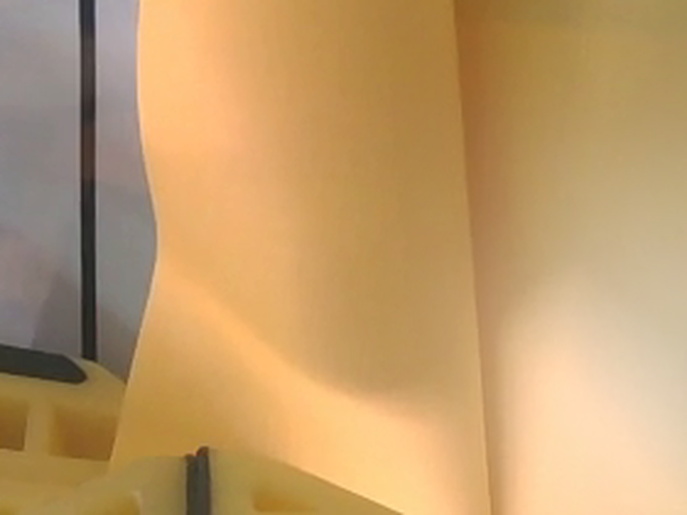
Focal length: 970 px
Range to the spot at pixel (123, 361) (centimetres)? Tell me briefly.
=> Depth: 16 cm.
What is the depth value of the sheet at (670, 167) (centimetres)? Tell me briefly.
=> The camera is 10 cm from the sheet at (670, 167).
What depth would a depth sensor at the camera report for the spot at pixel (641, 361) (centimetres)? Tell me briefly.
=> About 11 cm.
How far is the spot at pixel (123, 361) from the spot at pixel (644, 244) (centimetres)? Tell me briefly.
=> approx 9 cm
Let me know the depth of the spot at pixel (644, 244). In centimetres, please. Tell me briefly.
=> I'd estimate 10 cm.
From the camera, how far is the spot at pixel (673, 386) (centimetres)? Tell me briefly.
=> Roughly 11 cm.
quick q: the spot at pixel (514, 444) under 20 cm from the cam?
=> Yes.
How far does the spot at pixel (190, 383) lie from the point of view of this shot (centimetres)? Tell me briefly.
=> I'd say 12 cm.
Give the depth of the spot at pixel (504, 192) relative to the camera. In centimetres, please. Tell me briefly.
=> It's roughly 11 cm from the lens.
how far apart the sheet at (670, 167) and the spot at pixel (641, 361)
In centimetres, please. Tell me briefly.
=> The distance is about 2 cm.
